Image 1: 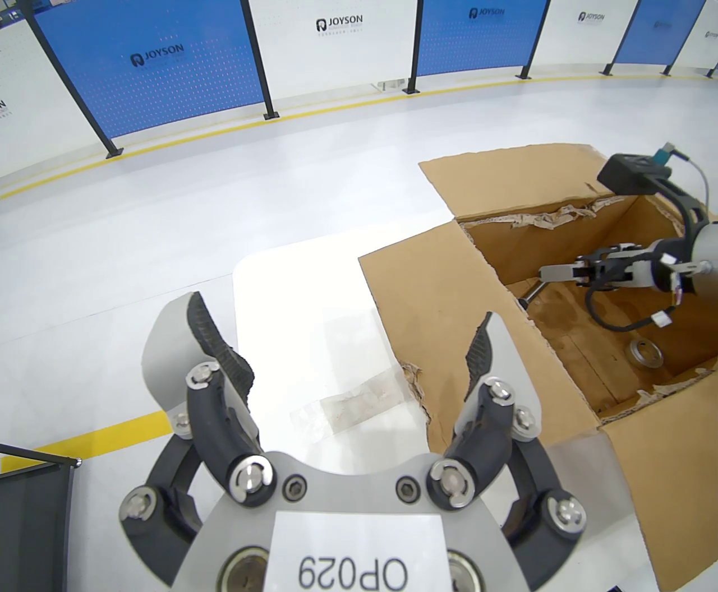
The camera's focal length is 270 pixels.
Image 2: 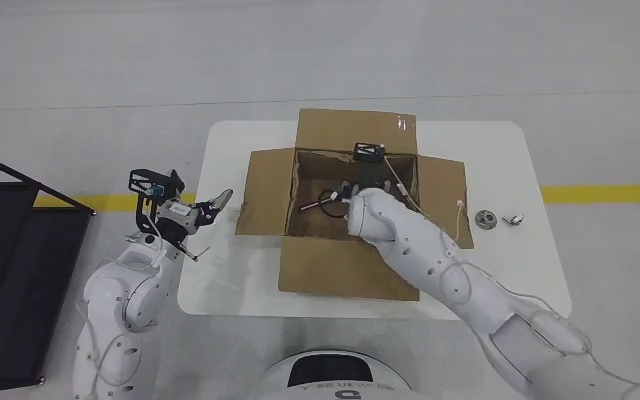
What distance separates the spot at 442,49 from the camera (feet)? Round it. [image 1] 8
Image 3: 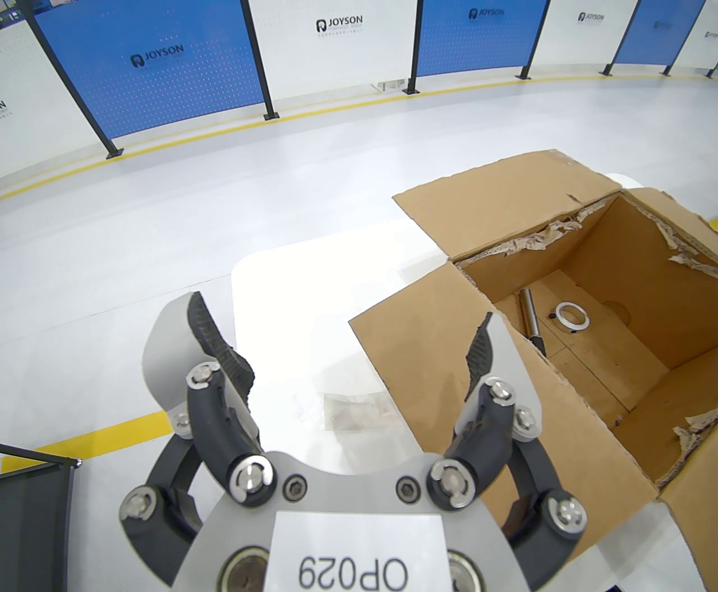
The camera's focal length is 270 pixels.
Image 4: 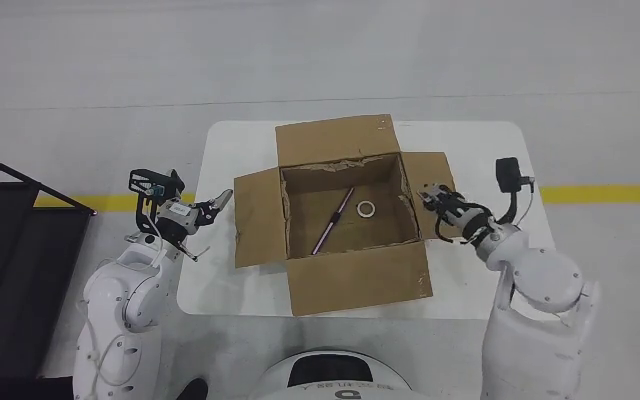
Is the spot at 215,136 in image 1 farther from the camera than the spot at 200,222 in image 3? Yes.
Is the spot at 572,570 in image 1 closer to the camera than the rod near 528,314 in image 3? Yes.
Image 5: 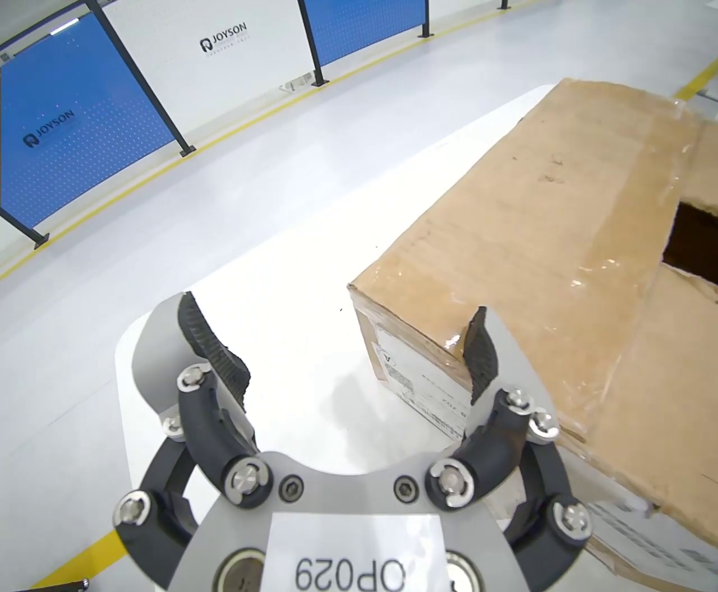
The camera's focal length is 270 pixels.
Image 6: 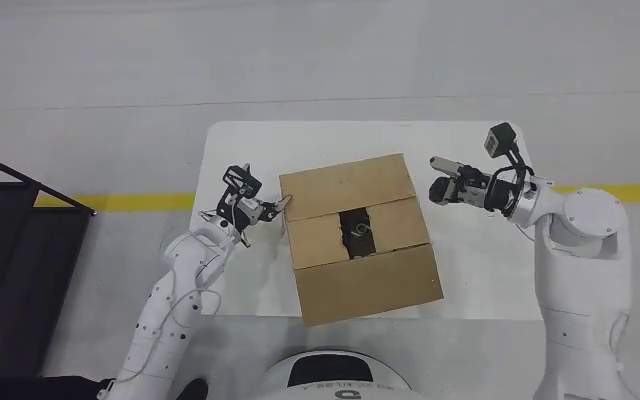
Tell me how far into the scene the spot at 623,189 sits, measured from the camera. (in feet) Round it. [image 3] 1
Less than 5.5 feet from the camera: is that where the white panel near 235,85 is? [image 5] No.
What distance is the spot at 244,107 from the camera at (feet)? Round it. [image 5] 8
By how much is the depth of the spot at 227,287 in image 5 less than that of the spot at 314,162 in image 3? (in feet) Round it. 5
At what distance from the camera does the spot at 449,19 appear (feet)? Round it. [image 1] 7
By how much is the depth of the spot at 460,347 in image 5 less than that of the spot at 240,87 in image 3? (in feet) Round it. 7
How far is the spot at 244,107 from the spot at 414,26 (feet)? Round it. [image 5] 6
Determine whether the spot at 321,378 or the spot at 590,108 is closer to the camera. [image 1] spot at 321,378
